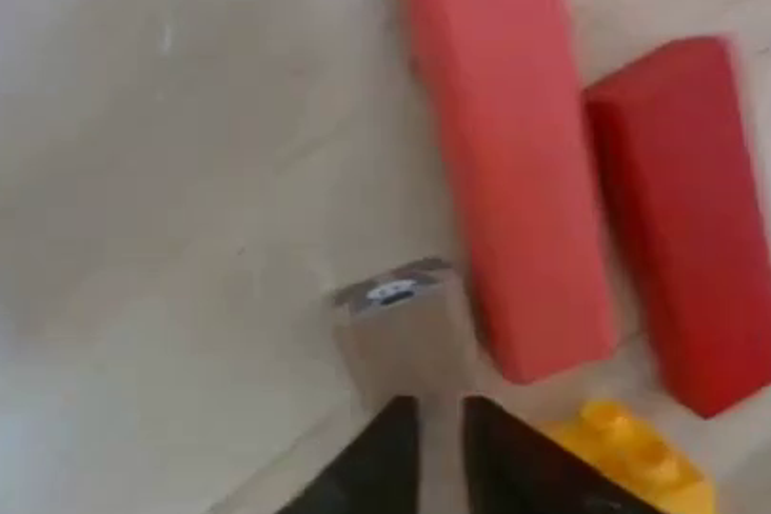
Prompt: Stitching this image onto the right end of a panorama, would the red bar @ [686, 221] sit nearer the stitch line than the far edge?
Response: no

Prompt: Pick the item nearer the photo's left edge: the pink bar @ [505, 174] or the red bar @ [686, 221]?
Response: the pink bar

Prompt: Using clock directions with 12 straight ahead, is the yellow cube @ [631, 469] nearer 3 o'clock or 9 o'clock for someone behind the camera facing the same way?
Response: 3 o'clock

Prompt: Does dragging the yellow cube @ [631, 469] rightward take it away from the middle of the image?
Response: yes

